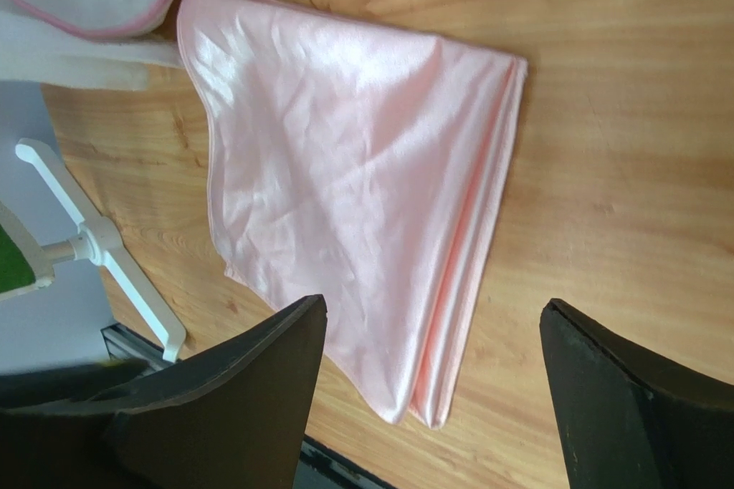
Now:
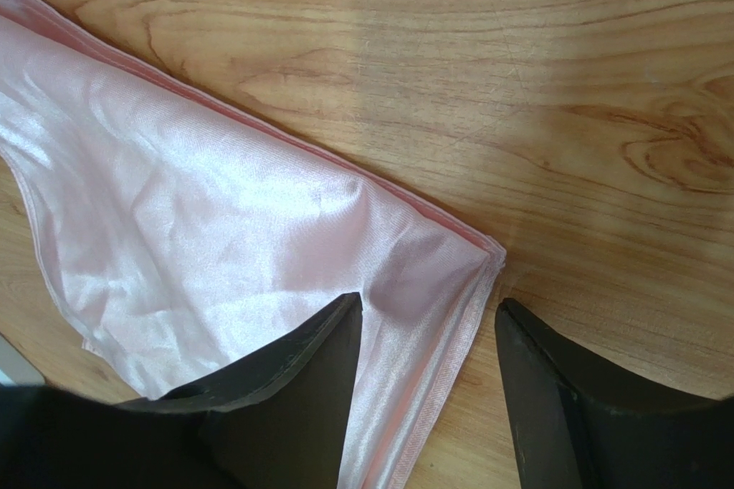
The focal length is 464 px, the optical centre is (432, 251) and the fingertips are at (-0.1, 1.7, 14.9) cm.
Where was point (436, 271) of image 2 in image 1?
[481, 92]
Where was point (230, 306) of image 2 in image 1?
[341, 182]
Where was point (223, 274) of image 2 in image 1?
[338, 154]
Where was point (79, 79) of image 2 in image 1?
[268, 12]
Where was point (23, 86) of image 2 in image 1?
[231, 32]
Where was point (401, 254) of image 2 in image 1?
[460, 84]
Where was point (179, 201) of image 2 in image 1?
[315, 102]
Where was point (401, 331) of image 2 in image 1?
[456, 162]
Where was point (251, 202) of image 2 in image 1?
[364, 82]
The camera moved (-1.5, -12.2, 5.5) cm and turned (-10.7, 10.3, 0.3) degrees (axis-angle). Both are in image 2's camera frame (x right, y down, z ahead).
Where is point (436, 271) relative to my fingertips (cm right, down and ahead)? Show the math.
In image 1: (481, 92)
Lens distortion: small
Corrected for the turn = (481, 92) rotated by (10.7, -10.3, -0.3) degrees = (397, -12)
Parallax in y = -12 - 271 = -283 px
Pixels from centre = -12 - 251 = -263 px
Depth = (focal length * move down - pixels from centre * move ahead) / parallax = (464 * (-12.2) - (-263) * 5.5) / (-283) = (-5660.8 - (-1446.5)) / (-283) = -4214.3 / (-283) = 14.9 cm
Right of the camera = (x - centre x) * depth / focal length = (436 - 432) * 14.9 / 464 = 0.1 cm
Down from the camera = (y - centre y) * depth / focal length = (271 - 251) * 14.9 / 464 = 0.6 cm
Offset = (right, down, depth) - fingertips = (0.1, 0.6, 14.9) - (-0.1, 1.7, 14.9) = (0.2, -1.1, 0.0) cm
Between the fingers? maybe
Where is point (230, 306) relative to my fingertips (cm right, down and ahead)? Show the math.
In image 1: (341, 182)
Lens distortion: small
Corrected for the turn = (341, 182) rotated by (10.7, -10.3, -0.3) degrees = (242, 84)
Parallax in y = 84 - 306 = -222 px
Pixels from centre = 84 - 251 = -167 px
Depth = (focal length * move down - pixels from centre * move ahead) / parallax = (464 * (-12.2) - (-167) * 5.5) / (-222) = (-5660.8 - (-918.5)) / (-222) = -4742.3 / (-222) = 21.4 cm
Right of the camera = (x - centre x) * depth / focal length = (230 - 432) * 21.4 / 464 = -9.3 cm
Down from the camera = (y - centre y) * depth / focal length = (306 - 251) * 21.4 / 464 = 2.5 cm
Offset = (right, down, depth) - fingertips = (-9.3, 2.5, 21.4) - (-0.1, 1.7, 14.9) = (-9.2, 0.8, 6.5) cm
Between the fingers? no
